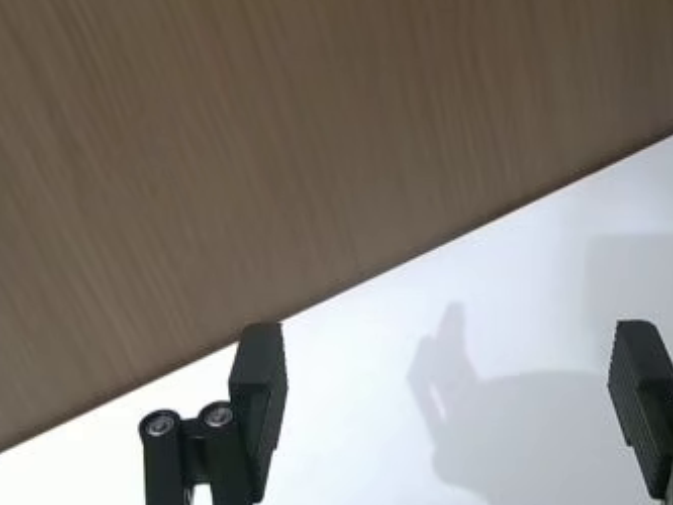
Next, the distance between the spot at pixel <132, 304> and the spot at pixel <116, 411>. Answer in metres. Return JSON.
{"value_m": 0.054}

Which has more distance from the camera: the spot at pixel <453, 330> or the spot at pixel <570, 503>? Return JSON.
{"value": "spot at pixel <453, 330>"}

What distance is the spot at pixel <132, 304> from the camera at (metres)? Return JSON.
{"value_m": 0.397}

